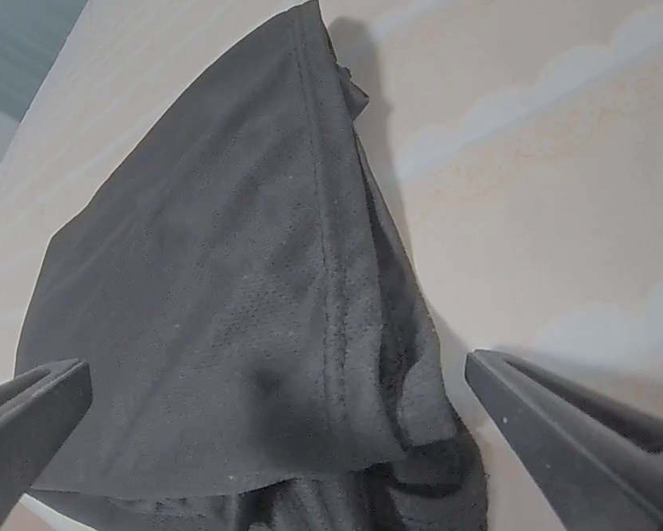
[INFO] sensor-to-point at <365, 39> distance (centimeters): 17.3
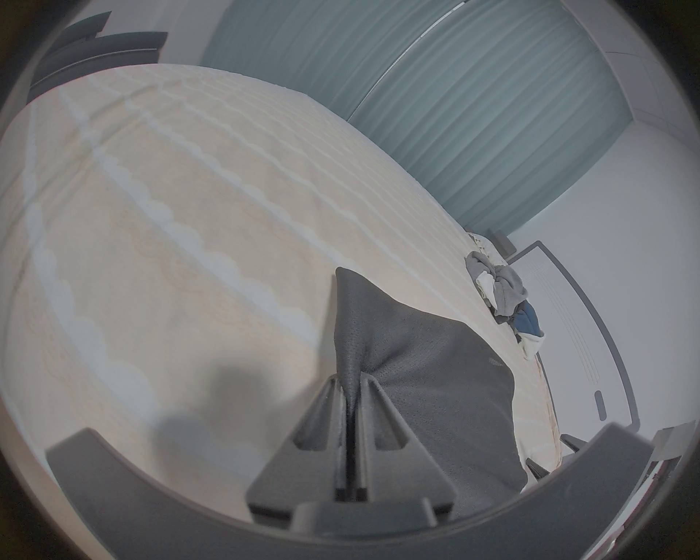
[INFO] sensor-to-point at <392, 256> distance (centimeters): 22.8
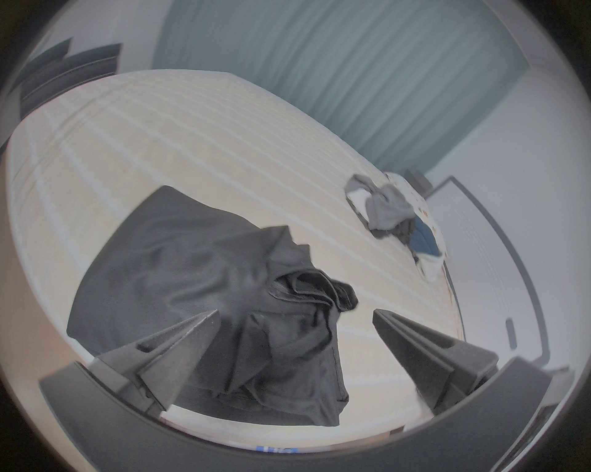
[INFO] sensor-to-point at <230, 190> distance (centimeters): 23.9
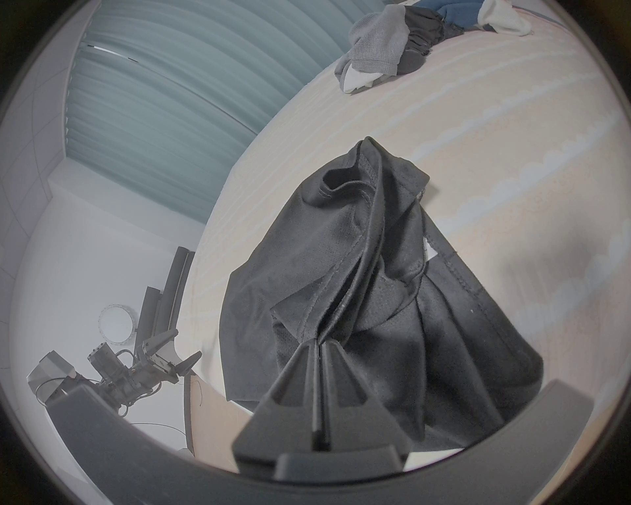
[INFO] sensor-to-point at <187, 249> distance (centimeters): 201.3
